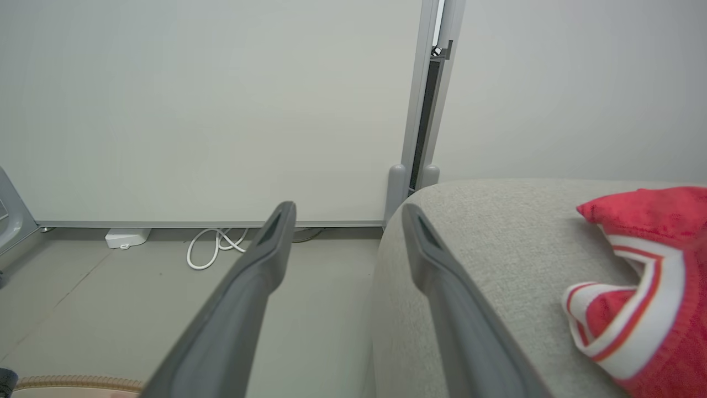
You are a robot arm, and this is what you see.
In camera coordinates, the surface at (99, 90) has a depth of 51 cm.
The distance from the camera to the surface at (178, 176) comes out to 62 cm.
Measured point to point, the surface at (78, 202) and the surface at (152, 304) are 34 cm apart.
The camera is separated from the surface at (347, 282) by 64 cm.
